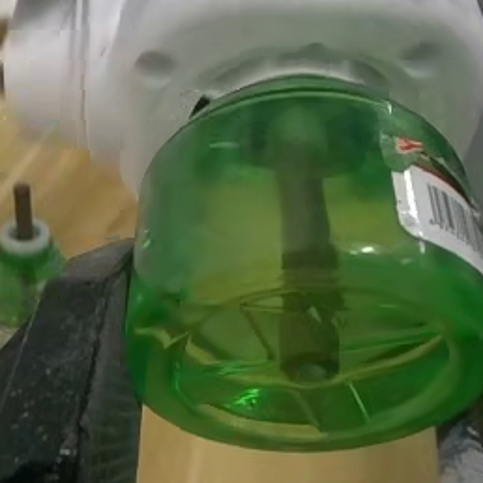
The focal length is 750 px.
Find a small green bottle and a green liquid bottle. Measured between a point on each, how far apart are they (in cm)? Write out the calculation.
Small green bottle: at (29, 261), depth ~ 31.8 cm
Green liquid bottle: at (317, 311), depth ~ 7.4 cm
Offset across the image ~ 9.8 cm
Depth offset = 31.8 - 7.4 = 24.4 cm
Total distance = sqrt(offset across the image**2 + depth offset**2) = sqrt(9.8**2 + 24.4**2) = 26.3 cm
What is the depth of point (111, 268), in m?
0.087
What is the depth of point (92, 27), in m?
0.105
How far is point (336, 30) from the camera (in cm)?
8.9
